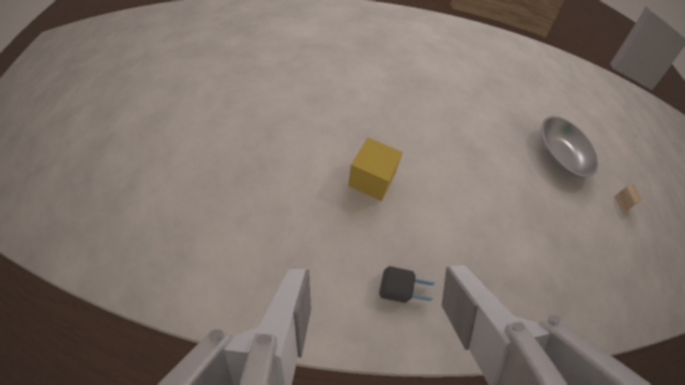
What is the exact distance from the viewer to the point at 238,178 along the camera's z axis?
0.272 m

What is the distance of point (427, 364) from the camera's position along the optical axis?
0.655ft

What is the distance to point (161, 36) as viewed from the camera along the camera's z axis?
0.402m

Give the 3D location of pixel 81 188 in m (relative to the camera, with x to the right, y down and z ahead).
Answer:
(-0.290, -0.004, 0.255)

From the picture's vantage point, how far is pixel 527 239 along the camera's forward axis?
0.255 meters

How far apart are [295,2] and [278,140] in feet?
1.045

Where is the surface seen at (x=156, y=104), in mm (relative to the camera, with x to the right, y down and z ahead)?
(-228, -109, 320)

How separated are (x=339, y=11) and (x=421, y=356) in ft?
1.598

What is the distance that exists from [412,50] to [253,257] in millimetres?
341

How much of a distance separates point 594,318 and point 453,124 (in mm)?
260

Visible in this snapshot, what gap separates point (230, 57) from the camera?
14.44 inches

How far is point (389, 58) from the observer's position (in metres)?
0.377

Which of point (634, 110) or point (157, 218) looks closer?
point (157, 218)

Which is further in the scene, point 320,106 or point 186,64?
point 186,64

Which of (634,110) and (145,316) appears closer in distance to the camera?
(145,316)

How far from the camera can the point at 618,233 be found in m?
0.262

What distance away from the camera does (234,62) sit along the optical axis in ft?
1.183
